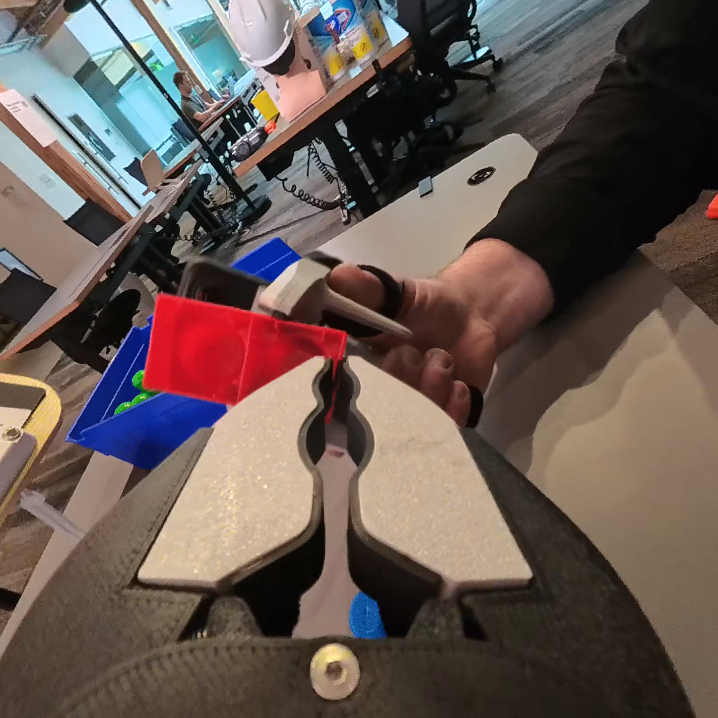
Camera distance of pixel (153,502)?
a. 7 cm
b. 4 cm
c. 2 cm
a. 7 cm
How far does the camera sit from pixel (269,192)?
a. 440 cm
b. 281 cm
a. 440 cm
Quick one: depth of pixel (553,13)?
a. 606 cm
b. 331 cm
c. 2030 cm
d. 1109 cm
b. 331 cm
